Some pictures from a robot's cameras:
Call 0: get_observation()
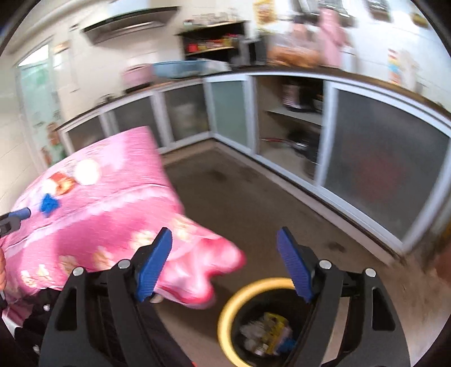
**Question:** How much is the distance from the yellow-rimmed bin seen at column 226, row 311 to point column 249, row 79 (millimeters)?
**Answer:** approx. 1101mm

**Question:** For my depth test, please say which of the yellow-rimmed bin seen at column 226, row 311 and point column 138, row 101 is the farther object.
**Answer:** point column 138, row 101

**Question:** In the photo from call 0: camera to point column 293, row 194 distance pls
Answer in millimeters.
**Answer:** approx. 1029mm

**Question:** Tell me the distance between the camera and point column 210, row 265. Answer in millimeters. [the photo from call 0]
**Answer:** approx. 424mm

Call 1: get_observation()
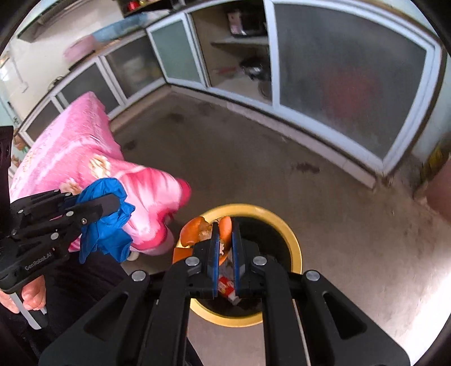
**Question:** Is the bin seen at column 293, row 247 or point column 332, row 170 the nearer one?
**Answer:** the bin seen at column 293, row 247

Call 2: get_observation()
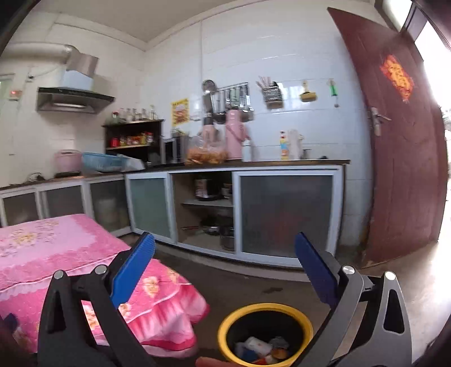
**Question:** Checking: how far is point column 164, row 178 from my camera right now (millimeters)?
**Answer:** approx. 1262mm

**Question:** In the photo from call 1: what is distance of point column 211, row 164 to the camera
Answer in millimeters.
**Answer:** approx. 850mm

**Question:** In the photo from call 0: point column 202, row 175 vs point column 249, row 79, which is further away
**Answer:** point column 202, row 175

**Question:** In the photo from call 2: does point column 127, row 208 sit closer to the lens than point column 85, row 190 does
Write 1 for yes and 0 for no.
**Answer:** 0

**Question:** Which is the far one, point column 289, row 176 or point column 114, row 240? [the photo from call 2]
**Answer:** point column 289, row 176

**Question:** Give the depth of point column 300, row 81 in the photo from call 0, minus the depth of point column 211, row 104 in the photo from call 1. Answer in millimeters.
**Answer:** -257mm

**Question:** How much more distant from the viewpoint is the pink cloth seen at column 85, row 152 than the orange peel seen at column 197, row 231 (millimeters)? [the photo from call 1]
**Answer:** approx. 112mm

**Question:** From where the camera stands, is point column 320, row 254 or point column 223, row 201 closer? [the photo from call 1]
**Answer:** point column 320, row 254

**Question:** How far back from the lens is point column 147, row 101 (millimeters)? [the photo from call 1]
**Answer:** approx. 1377mm

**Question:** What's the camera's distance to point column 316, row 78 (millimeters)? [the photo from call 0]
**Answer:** approx. 557mm

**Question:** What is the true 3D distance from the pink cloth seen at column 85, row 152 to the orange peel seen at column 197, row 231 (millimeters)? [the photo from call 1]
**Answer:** approx. 276mm

